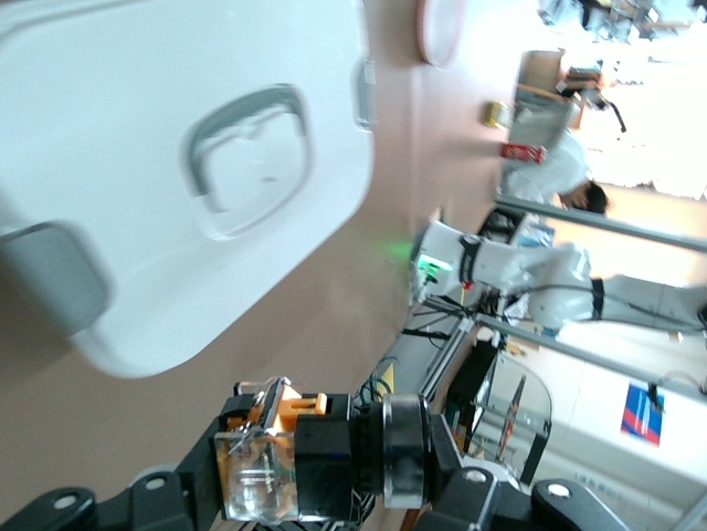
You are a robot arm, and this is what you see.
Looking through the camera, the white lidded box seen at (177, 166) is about 0.276 m away.
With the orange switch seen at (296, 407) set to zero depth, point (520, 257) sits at 0.903 m.
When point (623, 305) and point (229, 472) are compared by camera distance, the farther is point (623, 305).
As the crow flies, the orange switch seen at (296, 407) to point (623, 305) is 1.013 m.
